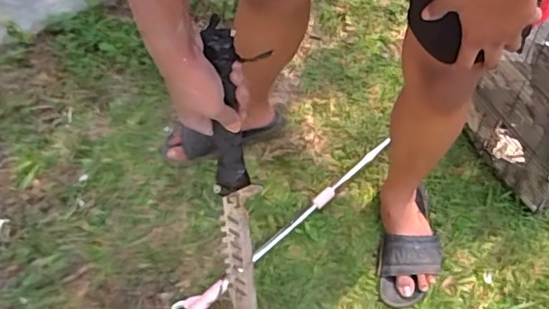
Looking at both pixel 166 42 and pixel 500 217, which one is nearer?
pixel 166 42

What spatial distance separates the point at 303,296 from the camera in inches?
41.25

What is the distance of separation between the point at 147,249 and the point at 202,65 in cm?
64.4

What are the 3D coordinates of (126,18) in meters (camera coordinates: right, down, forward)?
(-0.328, -0.315, 1.334)

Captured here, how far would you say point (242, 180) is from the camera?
2.195 ft

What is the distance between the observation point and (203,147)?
47.35 inches

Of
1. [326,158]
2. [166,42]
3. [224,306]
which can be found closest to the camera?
[166,42]

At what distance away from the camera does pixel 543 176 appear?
952mm

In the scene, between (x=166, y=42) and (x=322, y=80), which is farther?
(x=322, y=80)

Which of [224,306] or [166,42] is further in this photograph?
[224,306]

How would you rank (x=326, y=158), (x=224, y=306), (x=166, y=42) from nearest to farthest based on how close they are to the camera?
(x=166, y=42), (x=224, y=306), (x=326, y=158)

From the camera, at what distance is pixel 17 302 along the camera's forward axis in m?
1.089

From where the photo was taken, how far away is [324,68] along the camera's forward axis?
1.328 meters

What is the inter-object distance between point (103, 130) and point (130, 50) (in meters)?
0.185

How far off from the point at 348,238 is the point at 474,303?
10.79 inches

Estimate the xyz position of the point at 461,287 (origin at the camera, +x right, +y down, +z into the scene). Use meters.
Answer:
(0.362, 0.257, 1.014)

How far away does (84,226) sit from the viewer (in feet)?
3.737

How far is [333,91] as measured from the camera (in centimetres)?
126.4

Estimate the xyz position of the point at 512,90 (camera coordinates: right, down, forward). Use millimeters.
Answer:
(434, -116, 933)

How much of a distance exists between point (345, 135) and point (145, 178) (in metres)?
0.435

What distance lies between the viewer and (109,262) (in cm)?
112.6

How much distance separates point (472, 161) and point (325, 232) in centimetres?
35.7

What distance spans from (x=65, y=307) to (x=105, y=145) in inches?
13.50
